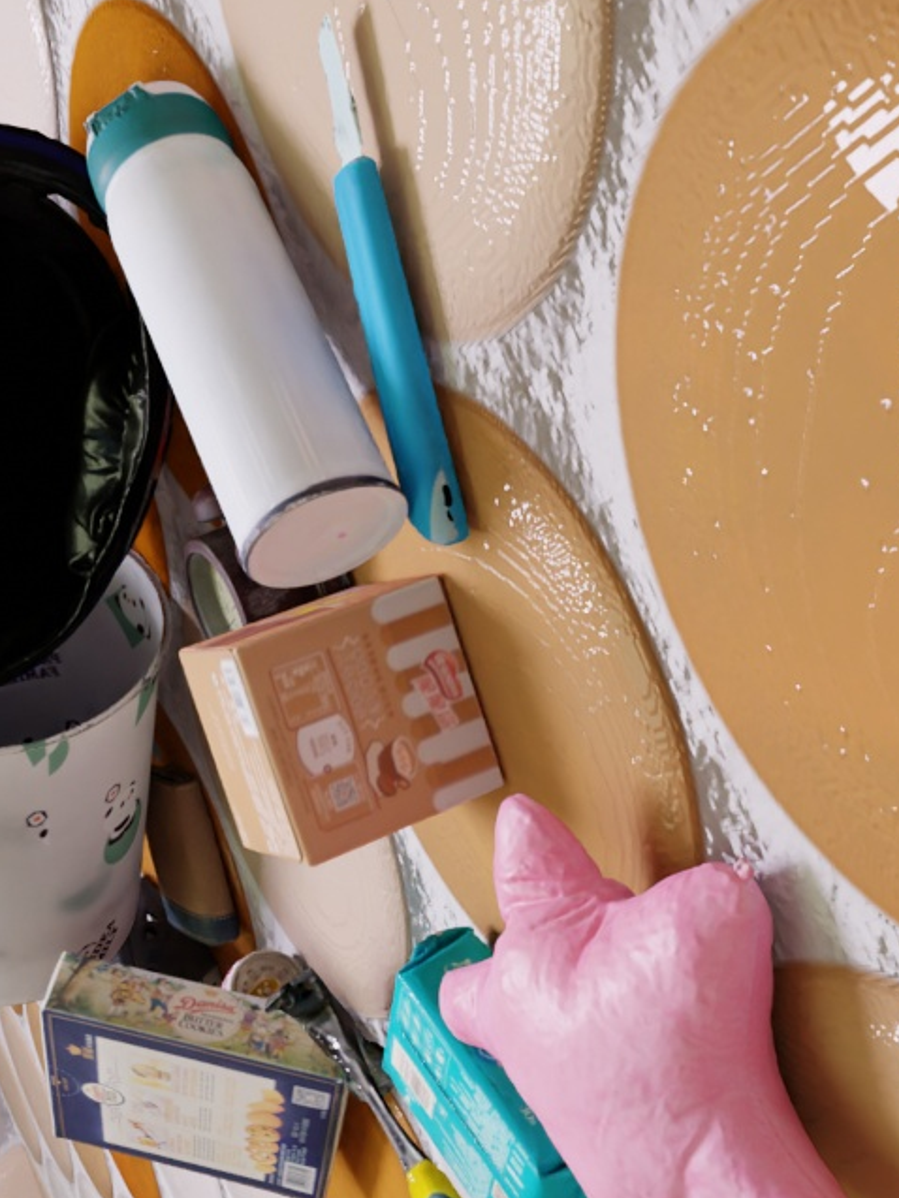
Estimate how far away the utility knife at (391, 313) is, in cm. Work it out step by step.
Opposite edges: (318, 42), (445, 544)
True size across the view: about 19.0 cm
Size in pixels = sqrt((445 - 318)^2 + (544 - 42)^2) = 518 px
Focal length: about 1730 px
Depth = focal length * true size / size in pixels = 1730 * 19.0 / 518 = 63.5 cm
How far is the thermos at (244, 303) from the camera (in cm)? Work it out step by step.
Opposite edges: (117, 96), (343, 576)
True size across the view: about 21.5 cm
Size in pixels = sqrt((343 - 117)^2 + (576 - 96)^2) = 531 px
Depth = focal length * true size / size in pixels = 1730 * 21.5 / 531 = 70.0 cm
